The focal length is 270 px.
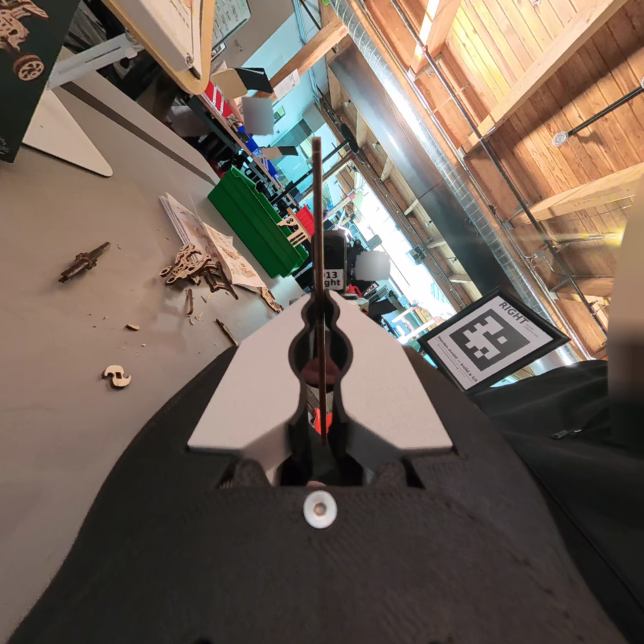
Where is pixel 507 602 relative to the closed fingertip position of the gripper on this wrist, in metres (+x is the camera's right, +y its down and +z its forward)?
(0.027, 0.056, -0.112)

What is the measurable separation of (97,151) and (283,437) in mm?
500

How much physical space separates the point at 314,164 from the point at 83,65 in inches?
16.41

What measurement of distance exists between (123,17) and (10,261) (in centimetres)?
26.4

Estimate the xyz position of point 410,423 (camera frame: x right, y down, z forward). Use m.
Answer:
(0.023, 0.026, 0.069)

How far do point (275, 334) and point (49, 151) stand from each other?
0.381 meters

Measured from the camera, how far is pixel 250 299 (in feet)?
1.727

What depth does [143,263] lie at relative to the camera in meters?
0.315

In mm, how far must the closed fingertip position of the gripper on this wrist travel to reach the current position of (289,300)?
625

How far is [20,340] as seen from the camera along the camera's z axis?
0.167 meters

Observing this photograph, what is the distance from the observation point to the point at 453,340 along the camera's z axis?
0.867 metres

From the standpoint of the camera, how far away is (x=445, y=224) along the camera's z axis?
4313mm

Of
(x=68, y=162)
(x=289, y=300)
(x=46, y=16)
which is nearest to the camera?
(x=46, y=16)

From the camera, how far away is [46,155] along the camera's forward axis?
28.7 cm

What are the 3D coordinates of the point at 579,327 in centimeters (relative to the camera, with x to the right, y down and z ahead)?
(394.4, 8.5, 414.4)

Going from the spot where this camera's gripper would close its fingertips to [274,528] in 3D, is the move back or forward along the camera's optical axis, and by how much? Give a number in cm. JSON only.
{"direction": "back", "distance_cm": 10.5}

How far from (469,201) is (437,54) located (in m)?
1.933

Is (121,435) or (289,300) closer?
(121,435)

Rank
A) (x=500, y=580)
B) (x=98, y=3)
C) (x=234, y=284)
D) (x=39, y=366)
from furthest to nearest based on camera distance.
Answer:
(x=98, y=3) → (x=234, y=284) → (x=39, y=366) → (x=500, y=580)

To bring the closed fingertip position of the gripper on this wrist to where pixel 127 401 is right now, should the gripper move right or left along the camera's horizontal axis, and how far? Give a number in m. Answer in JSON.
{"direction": "left", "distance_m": 0.144}

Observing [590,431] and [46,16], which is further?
[590,431]

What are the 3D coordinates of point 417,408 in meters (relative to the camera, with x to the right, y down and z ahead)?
(0.026, 0.023, 0.073)

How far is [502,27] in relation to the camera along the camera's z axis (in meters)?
2.688

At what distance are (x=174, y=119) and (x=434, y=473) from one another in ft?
13.001

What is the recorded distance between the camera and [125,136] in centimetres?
49.5

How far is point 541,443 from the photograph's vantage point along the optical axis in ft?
0.875

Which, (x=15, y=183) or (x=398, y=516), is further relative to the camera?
(x=15, y=183)
